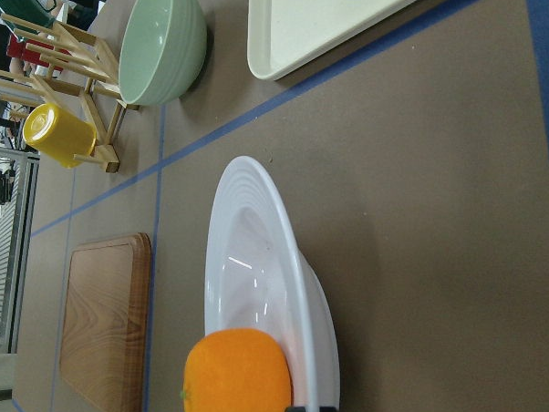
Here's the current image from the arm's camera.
Input: In this picture, how far from the camera is the orange at 237,377 in centimeters? Just the number.
Output: 20.6
Input: In this picture, how far from the camera is pixel 178,169 in centimeters? Just the number.
Output: 45.1
Input: In this picture, how far from the camera is pixel 45,400 in centimeters? Just the number.
Output: 76.2
Input: In this picture, how far from the camera is pixel 108,306 in centimeters? Just the number.
Output: 52.0
Input: In this picture, how far from the camera is pixel 388,51 in centimeters? Just the number.
Output: 24.6
Input: In this picture, how far from the camera is pixel 64,399 in centimeters? Just the number.
Output: 67.1
